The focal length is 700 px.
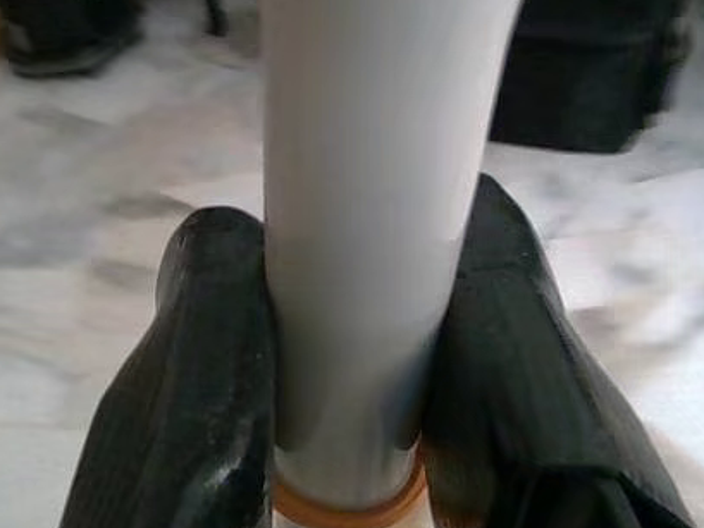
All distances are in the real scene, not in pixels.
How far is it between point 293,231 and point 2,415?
1.001 meters

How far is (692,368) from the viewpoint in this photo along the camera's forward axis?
0.928 m

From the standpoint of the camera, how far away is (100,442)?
0.062 metres

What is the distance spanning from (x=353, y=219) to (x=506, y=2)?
0.076 feet

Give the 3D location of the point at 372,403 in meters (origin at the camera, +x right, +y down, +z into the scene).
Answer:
(0.002, 0.015, 0.079)

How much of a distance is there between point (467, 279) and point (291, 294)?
20 millimetres

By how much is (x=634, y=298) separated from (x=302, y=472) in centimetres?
99.5

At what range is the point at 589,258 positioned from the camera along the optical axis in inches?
41.46

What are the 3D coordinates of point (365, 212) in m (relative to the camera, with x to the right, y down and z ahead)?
(0.001, -0.005, 0.063)

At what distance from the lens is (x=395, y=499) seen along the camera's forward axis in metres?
0.095

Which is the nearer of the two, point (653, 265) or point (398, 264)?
point (398, 264)

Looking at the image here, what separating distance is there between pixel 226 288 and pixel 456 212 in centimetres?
2.4

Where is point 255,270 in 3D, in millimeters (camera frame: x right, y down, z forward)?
(-10, 1, 74)

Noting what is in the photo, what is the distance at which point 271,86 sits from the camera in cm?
6.1

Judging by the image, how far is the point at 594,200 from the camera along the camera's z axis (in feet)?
3.739

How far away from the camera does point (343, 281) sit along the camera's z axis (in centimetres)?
6.8

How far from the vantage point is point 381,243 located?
65 mm

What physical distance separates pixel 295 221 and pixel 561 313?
0.097 feet

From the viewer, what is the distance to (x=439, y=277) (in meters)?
0.071

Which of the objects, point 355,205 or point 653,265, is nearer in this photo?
point 355,205
